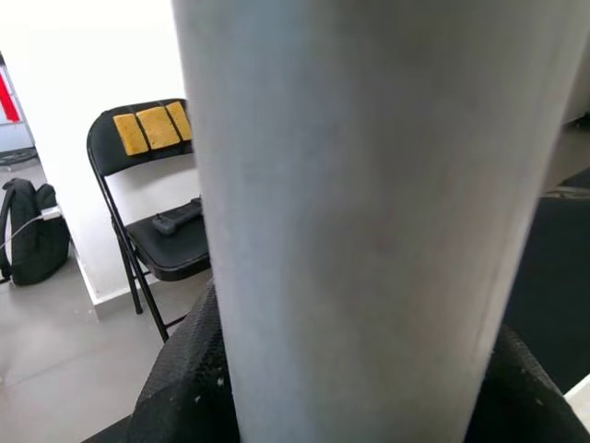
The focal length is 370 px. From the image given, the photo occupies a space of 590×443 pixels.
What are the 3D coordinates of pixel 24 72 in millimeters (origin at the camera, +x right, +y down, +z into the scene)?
(-659, -358, 902)

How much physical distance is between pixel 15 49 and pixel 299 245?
113.7 centimetres

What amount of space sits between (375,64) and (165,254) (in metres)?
0.954

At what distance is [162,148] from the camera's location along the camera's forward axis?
104.6 centimetres

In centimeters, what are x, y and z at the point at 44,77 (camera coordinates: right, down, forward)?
(-62.4, -35.5, 92.2)

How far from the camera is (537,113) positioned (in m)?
0.046

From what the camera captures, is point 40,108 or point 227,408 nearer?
point 227,408

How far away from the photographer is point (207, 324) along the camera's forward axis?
66 mm

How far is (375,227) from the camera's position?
48mm

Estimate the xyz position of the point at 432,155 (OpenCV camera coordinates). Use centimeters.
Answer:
(1.7, -0.8, 4.5)

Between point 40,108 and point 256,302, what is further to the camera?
point 40,108

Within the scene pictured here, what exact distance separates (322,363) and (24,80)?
114.1 cm

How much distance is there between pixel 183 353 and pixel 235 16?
5.1cm

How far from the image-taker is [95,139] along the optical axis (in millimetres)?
948

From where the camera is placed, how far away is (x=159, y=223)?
3.345 feet

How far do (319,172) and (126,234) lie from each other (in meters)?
1.042

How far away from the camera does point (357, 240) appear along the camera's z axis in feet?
0.161

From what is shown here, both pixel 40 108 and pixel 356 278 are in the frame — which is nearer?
pixel 356 278

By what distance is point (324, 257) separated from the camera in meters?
0.051

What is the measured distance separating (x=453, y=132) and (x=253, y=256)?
3.1 centimetres

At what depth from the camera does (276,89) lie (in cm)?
4.4
